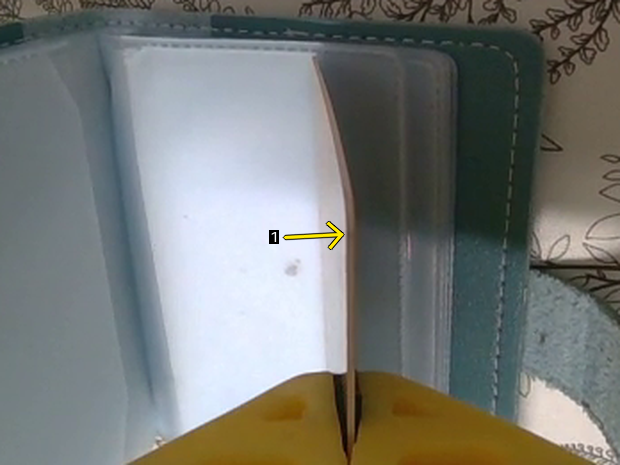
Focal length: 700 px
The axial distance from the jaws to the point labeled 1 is 0.035 m.
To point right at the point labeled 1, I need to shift 0.000 m to the left and 0.005 m up.
